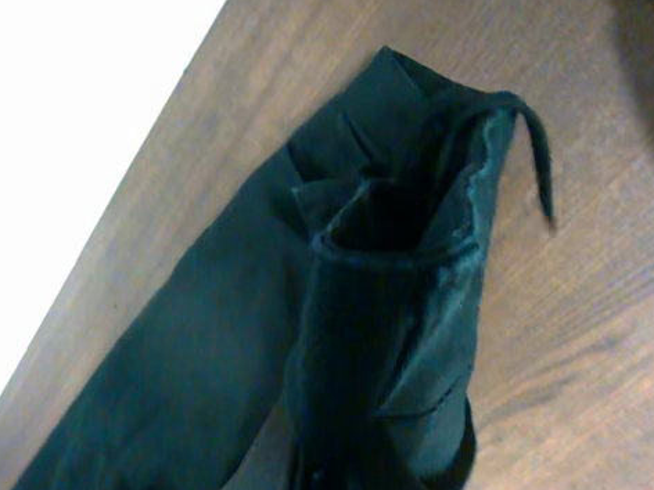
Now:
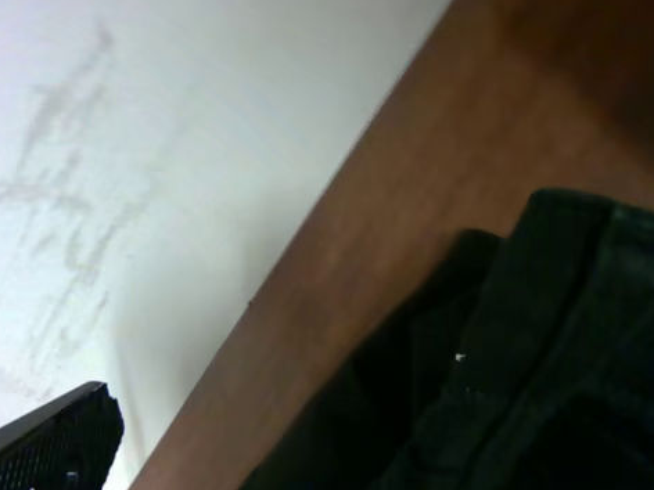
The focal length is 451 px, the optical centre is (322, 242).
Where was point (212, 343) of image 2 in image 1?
[157, 105]
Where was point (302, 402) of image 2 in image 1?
[233, 138]
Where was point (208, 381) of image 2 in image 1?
[155, 137]
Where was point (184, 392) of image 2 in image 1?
[136, 148]
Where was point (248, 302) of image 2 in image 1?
[186, 69]
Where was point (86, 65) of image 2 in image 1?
out of view
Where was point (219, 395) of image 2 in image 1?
[166, 146]
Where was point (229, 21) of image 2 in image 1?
out of view
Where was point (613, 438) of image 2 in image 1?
on the gripper
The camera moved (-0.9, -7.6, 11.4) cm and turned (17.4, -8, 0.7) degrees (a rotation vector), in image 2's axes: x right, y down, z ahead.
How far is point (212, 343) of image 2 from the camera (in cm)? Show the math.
Match in image 1: (157, 105)
Lens distortion: small
With the camera's turn undone = (157, 105) rotated by (-17.4, 8, -0.7) degrees = (230, 250)
Disparity in y = 250 - 343 = -93 px
Pixels from centre = 250 - 242 = 8 px
Depth = (focal length × move down - pixels from centre × move ahead) / disparity = (451 × (-7.6) - 8 × 11.4) / (-93) = (-3427.6 - 91.2) / (-93) = -3518.8 / (-93) = 37.8 cm
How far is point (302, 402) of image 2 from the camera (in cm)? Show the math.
Match in image 1: (233, 138)
Lens distortion: small
With the camera's turn undone = (233, 138) rotated by (-17.4, 8, -0.7) degrees = (298, 278)
Disparity in y = 278 - 402 = -124 px
Pixels from centre = 278 - 242 = 36 px
Depth = (focal length × move down - pixels from centre × move ahead) / disparity = (451 × (-7.6) - 36 × 11.4) / (-124) = (-3427.6 - 410.4) / (-124) = -3838 / (-124) = 31.0 cm
